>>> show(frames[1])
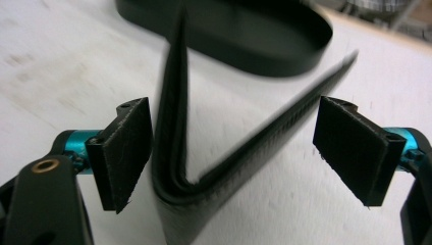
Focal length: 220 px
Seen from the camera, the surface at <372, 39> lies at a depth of 314 mm.
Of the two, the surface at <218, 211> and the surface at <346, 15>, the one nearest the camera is the surface at <218, 211>.
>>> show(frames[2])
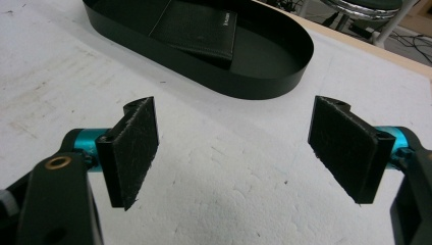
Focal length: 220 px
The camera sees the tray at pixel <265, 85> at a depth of 209 mm.
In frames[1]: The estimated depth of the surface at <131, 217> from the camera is 141 mm.
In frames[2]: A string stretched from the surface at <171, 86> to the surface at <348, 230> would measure 191 mm.
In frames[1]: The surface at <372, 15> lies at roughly 1582 mm from the camera.
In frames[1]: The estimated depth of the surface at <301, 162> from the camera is 178 mm.
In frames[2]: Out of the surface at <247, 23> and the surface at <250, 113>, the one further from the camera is the surface at <247, 23>.
